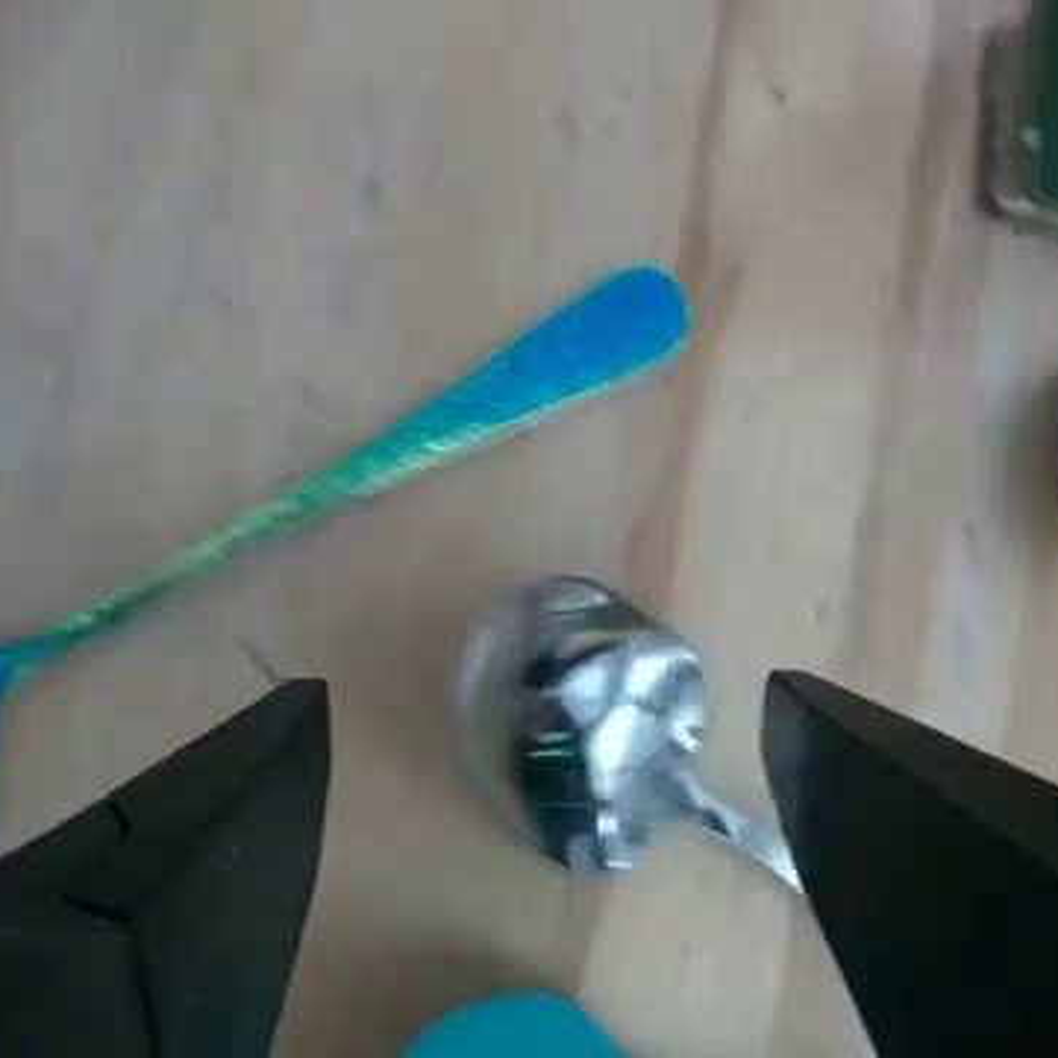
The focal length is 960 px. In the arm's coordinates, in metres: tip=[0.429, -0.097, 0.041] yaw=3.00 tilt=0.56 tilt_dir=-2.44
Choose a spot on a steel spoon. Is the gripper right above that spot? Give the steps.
Steel spoon: at (598, 730)
Where the gripper would land: (417, 677)
Gap right in the image ≈ 0.017 m
Gap up in the image ≈ -0.006 m
Image right, in the arm's axes = (cos(yaw), sin(yaw)) = (cos(3.00), sin(3.00)) = (-0.990, 0.141)
Image up, in the arm's axes = (-sin(yaw), cos(yaw)) = (-0.141, -0.990)
Move = gap right · image right + gap up · image up = 0.017 · (-0.990, 0.141) + (-0.006) · (-0.141, -0.990) = (-0.016, 0.008) m
New position = tip + move = (0.429, -0.097) + (-0.016, 0.008) = (0.413, -0.089) m
Distance to move = √((-0.016)² + 0.008²) = 0.018 m
Lined up (within 0.02 m)? 0.018 < 0.02, so yes
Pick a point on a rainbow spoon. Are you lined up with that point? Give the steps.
Rainbow spoon: at (116, 606)
Where the gripper would land: (417, 677)
Gap right in the image ≈ -0.044 m
Gap up in the image ≈ 0.011 m
Image right, in the arm's axes = (cos(yaw), sin(yaw)) = (cos(3.00), sin(3.00)) = (-0.990, 0.141)
Image up, in the arm's axes = (-sin(yaw), cos(yaw)) = (-0.141, -0.990)
Move = gap right · image right + gap up · image up = -0.044 · (-0.990, 0.141) + 0.011 · (-0.141, -0.990) = (0.042, -0.017) m
New position = tip + move = (0.429, -0.097) + (0.042, -0.017) = (0.471, -0.114) m
Distance to move = √(0.042² + (-0.017)²) = 0.045 m
Lined up (within 0.02 m)? 0.045 ≥ 0.02, so no
